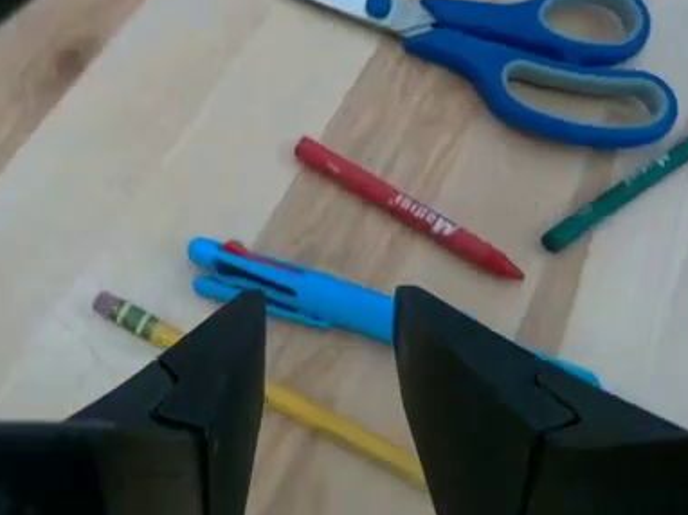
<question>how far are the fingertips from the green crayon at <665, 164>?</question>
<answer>0.170 meters</answer>
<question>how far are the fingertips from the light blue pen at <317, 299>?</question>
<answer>0.072 meters</answer>
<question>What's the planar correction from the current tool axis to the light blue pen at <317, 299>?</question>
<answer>right by 0.002 meters, down by 0.031 meters</answer>
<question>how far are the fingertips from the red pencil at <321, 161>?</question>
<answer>0.101 meters</answer>
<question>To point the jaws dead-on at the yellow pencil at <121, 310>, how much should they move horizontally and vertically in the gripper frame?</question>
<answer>left by 0.060 meters, down by 0.036 meters</answer>
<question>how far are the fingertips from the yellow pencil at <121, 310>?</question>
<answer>0.096 meters</answer>
